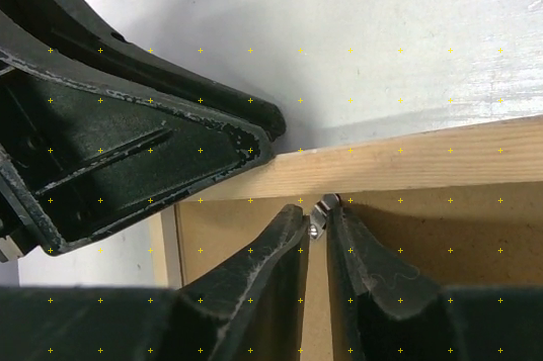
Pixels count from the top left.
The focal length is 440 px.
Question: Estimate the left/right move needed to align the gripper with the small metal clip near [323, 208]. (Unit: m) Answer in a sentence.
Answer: It's 0.002 m to the right.

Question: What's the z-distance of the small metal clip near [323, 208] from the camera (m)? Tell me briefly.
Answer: Depth: 0.150 m.

